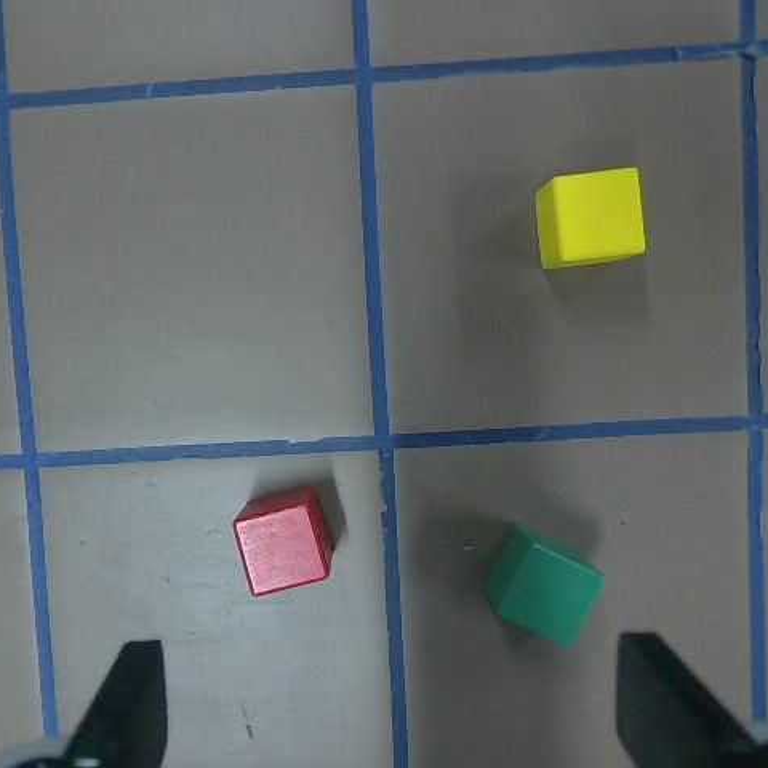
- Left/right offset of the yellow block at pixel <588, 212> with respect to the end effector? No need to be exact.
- Right by 13 cm
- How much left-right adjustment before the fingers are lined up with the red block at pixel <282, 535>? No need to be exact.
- Left by 4 cm
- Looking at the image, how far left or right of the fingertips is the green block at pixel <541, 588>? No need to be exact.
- Right by 11 cm
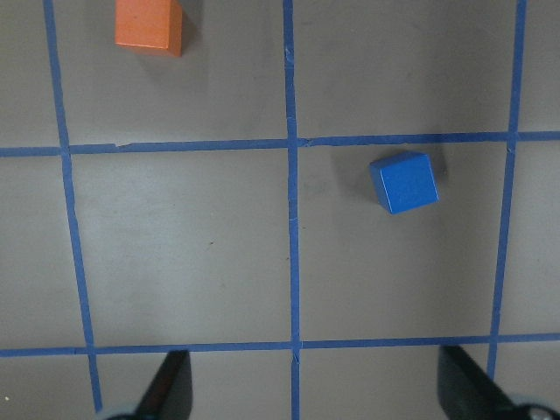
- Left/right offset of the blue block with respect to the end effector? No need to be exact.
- Right by 11 cm
